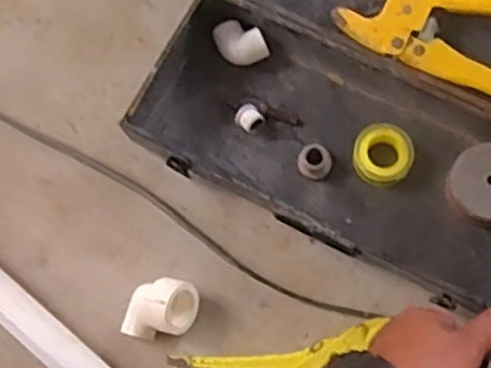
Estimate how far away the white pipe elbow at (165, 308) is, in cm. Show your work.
Opposite edges: (126, 308), (199, 308)
Actual span ≈ 6.0 cm
Apparent span = 199 - 126 = 73 px
Focal length ≈ 720 px
Depth = focal length * actual span / apparent span = 720 * 6.0 / 73 = 59.2 cm
